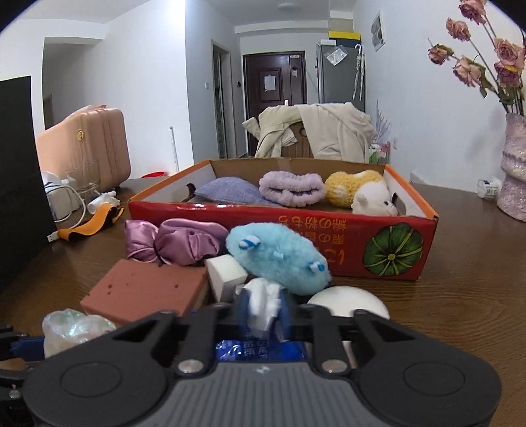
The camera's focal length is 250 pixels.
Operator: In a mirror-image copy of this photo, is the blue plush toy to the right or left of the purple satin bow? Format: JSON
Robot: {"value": "left"}
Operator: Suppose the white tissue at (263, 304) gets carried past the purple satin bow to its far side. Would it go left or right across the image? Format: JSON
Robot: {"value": "left"}
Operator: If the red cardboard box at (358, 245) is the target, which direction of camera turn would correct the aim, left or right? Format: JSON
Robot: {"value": "right"}
